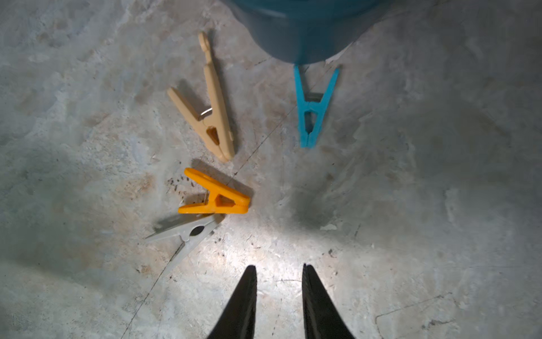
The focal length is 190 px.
Which side of the beige clothespin seen at column 211, row 127 is its far side from the gripper, right or left, as the camera sees it? Left.
If the camera photo were rotated 360 degrees, which side of the light blue clothespin seen at column 315, row 107 would the beige clothespin seen at column 211, row 127 appear on: right or left? Left.
